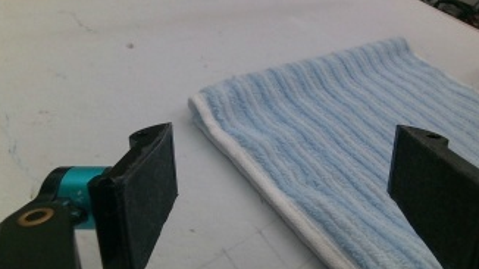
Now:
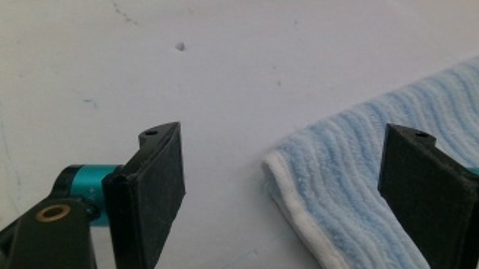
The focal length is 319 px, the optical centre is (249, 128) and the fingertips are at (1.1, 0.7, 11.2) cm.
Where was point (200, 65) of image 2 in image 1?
[145, 56]
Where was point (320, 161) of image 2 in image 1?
[229, 98]
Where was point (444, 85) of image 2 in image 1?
[325, 60]
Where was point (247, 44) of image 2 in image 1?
[181, 44]
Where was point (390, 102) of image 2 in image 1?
[284, 68]
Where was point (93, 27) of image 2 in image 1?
[62, 34]
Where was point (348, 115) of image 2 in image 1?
[250, 72]
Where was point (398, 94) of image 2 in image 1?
[289, 62]
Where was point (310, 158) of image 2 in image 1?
[221, 95]
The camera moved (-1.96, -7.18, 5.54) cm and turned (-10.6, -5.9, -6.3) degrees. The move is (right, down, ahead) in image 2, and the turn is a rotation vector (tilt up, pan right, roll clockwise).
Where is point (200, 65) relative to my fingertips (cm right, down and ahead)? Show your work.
Match in image 1: (145, 56)
Lens distortion: small
Without the rotation = (145, 56) rotated by (10.6, 5.9, 6.3) degrees = (187, -16)
Disparity in y = -16 - 65 = -81 px
Pixels from centre = -16 - 128 = -144 px
Depth = (focal length * move down - pixels from centre * move ahead) / disparity = (319 * (-7.18) - (-144) * 5.54) / (-81) = (-2290.42 - (-797.76)) / (-81) = -1492.66 / (-81) = 18.4 cm
Right of the camera = (x - centre x) * depth / focal length = (200 - 249) * 18.4 / 319 = -2.8 cm
Down from the camera = (y - centre y) * depth / focal length = (65 - 128) * 18.4 / 319 = -3.6 cm
Offset = (right, down, depth) - fingertips = (-2.8, -3.6, 18.4) - (1.1, 0.7, 11.2) = (-3.9, -4.3, 7.2) cm
Between the fingers? no
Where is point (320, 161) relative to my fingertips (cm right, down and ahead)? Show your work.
Match in image 1: (229, 98)
Lens distortion: small
Without the rotation = (229, 98) rotated by (10.6, 5.9, 6.3) degrees = (269, 37)
Disparity in y = 37 - 161 = -124 px
Pixels from centre = 37 - 128 = -91 px
Depth = (focal length * move down - pixels from centre * move ahead) / disparity = (319 * (-7.18) - (-91) * 5.54) / (-124) = (-2290.42 - (-504.14)) / (-124) = -1786.28 / (-124) = 14.4 cm
Right of the camera = (x - centre x) * depth / focal length = (320 - 249) * 14.4 / 319 = 3.2 cm
Down from the camera = (y - centre y) * depth / focal length = (161 - 128) * 14.4 / 319 = 1.5 cm
Offset = (right, down, depth) - fingertips = (3.2, 1.5, 14.4) - (1.1, 0.7, 11.2) = (2.1, 0.8, 3.2) cm
Between the fingers? no
